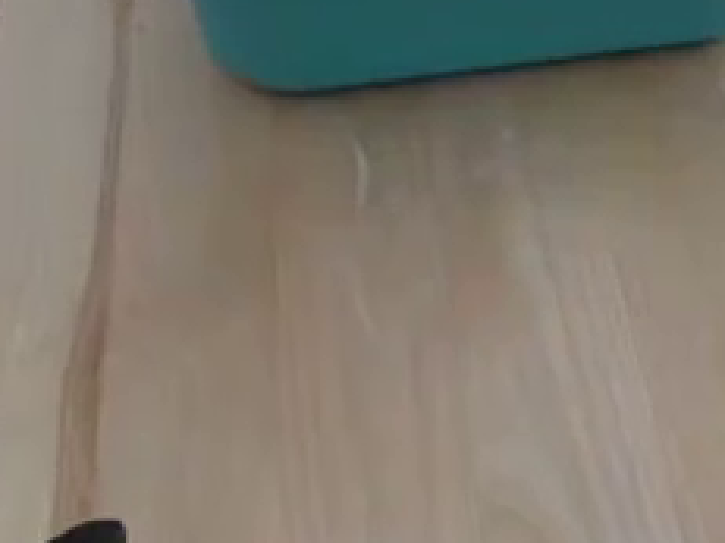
depth reading for pixel 290,240:
29.0 centimeters
nearer to lens (pixel 519,387 / pixel 626,114):
pixel 519,387
pixel 456,95 z-depth:
32.3 centimeters
d(pixel 626,114, pixel 519,387):
10.5 centimeters
depth reading for pixel 327,541:
23.2 centimeters
pixel 409,39 camera distance:
30.3 centimeters
viewer distance to pixel 409,202:
29.6 centimeters
